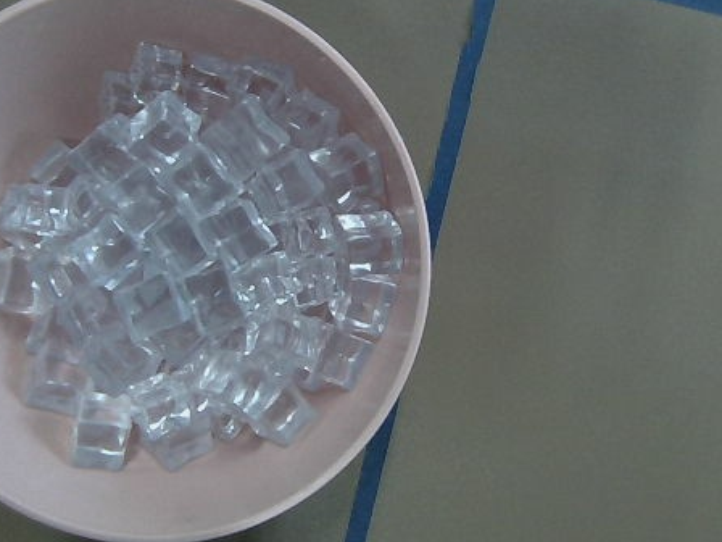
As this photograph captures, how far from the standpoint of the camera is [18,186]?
0.31 metres

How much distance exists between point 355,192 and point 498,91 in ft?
0.32

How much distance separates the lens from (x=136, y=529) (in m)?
0.28

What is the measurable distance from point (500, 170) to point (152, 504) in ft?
0.69

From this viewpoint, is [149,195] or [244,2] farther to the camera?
[149,195]

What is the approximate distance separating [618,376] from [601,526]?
7.4cm

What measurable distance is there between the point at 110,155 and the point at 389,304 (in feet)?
0.42

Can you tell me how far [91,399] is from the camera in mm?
317

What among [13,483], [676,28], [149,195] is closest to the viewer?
[13,483]

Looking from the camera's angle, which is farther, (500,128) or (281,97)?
(500,128)

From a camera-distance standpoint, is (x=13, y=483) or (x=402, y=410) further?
(x=402, y=410)

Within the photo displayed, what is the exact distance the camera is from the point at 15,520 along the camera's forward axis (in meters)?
0.38

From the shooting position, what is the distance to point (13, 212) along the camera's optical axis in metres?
0.31

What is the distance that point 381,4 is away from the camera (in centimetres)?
35.3

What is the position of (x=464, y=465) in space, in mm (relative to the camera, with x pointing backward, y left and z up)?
(-361, -51, -95)

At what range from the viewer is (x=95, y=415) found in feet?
1.03

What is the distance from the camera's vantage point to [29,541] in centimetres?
37.9

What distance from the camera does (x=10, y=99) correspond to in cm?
30.2

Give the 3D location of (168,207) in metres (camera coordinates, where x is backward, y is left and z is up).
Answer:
(-0.306, 0.077, 0.026)

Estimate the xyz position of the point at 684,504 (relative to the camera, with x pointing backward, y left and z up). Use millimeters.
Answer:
(-354, -158, -114)

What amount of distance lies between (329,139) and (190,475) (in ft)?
0.49

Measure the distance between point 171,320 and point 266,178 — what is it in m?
0.07

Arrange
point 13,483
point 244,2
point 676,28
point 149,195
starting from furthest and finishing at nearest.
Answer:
1. point 676,28
2. point 149,195
3. point 13,483
4. point 244,2
